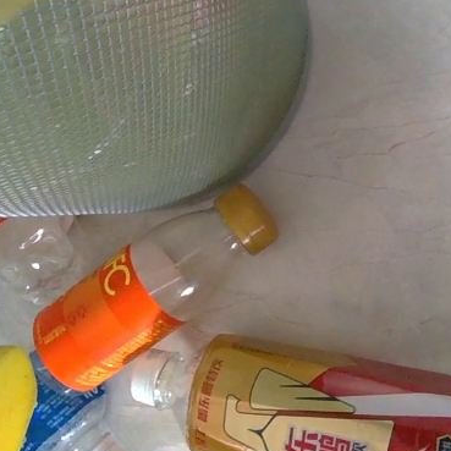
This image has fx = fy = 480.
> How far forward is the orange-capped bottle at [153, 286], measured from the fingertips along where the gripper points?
14.3 cm
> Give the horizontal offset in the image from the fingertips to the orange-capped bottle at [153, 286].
6.2 cm to the left
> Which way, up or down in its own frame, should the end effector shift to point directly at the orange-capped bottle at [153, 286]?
down
